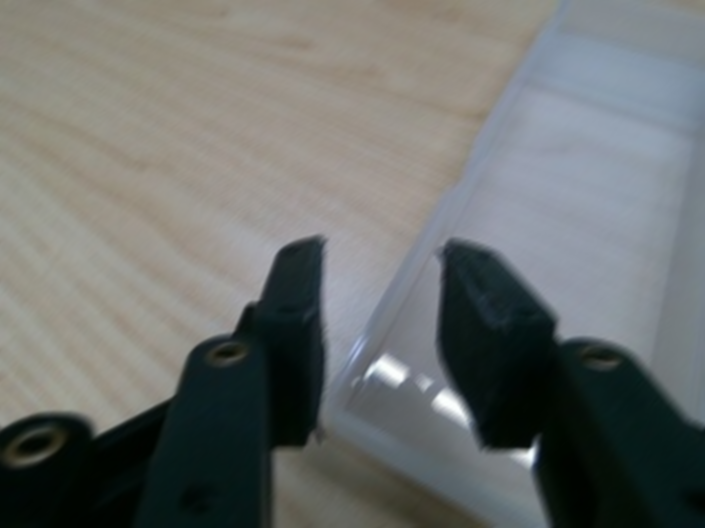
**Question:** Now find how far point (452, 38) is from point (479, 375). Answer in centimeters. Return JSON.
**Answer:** {"value_cm": 18.4}

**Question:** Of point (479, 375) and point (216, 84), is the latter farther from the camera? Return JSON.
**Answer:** {"value": true}

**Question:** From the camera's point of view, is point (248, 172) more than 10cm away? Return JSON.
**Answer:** {"value": true}

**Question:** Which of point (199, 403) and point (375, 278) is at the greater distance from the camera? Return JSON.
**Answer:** {"value": "point (375, 278)"}

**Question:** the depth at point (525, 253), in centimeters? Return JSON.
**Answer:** {"value_cm": 15.0}

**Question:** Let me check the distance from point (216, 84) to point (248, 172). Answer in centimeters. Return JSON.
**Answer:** {"value_cm": 5.3}

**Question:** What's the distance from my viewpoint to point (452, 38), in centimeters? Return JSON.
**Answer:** {"value_cm": 21.8}

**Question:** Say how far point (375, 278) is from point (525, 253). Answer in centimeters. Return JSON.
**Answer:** {"value_cm": 4.8}

